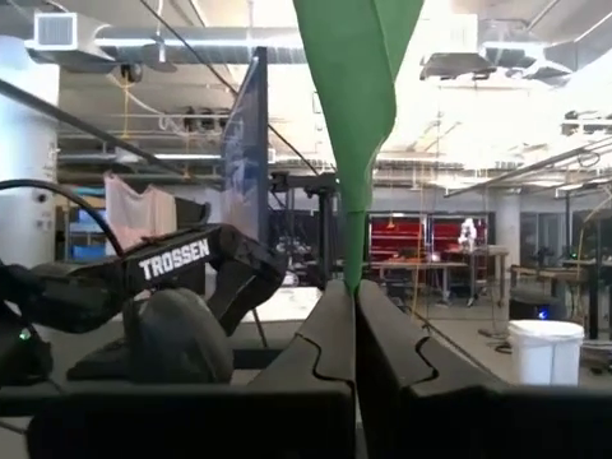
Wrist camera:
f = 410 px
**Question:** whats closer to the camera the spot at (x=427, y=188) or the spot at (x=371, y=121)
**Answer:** The spot at (x=371, y=121), it seems.

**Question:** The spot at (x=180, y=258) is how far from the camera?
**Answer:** It's roughly 436 mm from the lens.

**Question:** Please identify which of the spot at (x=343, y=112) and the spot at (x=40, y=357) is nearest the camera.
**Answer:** The spot at (x=343, y=112) is nearer the lens.

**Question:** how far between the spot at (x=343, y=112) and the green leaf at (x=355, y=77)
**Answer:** Straight line: 8 mm.

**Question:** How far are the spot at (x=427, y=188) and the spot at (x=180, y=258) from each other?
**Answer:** Roughly 4919 mm in a straight line.

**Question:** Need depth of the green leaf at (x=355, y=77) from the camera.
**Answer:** I'd estimate 95 mm.

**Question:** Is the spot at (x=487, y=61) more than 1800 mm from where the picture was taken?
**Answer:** yes

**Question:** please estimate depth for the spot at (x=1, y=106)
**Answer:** Close to 3577 mm.

